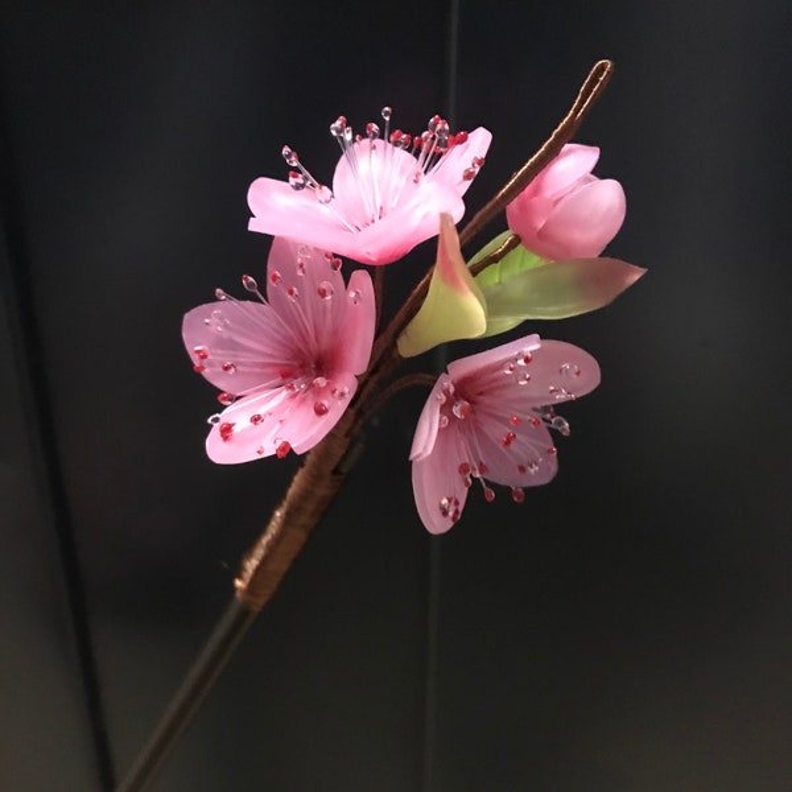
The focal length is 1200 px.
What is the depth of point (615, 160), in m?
0.190
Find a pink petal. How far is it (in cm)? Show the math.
Location: (277, 423)
Edges: (206, 448), (357, 386)
Apparent size = sqrt((357 - 206)^2 + (448 - 386)^2) = 163 px
Physical size: about 2.0 cm
Depth = focal length * physical size / apparent size = 1200 * 2.0 / 163 = 14.7 cm
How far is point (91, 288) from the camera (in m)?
0.203
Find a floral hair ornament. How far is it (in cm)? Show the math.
Location: (339, 367)
Edges: (118, 790), (603, 61)
Apparent size = sqrt((603 - 118)^2 + (790 - 61)^2) = 876 px
Physical size: about 11.1 cm
Depth = focal length * physical size / apparent size = 1200 * 11.1 / 876 = 15.2 cm
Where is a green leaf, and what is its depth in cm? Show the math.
Location: (552, 289)
Edges: (486, 302), (644, 271)
Apparent size = sqrt((644 - 486)^2 + (302 - 271)^2) = 161 px
Physical size: about 2.0 cm
Depth = focal length * physical size / apparent size = 1200 * 2.0 / 161 = 14.9 cm
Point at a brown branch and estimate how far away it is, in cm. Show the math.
Location: (544, 151)
Edges: (463, 244), (613, 65)
Apparent size = sqrt((613 - 463)^2 + (244 - 65)^2) = 234 px
Physical size: about 2.8 cm
Depth = focal length * physical size / apparent size = 1200 * 2.8 / 234 = 14.4 cm
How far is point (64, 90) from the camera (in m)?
0.190
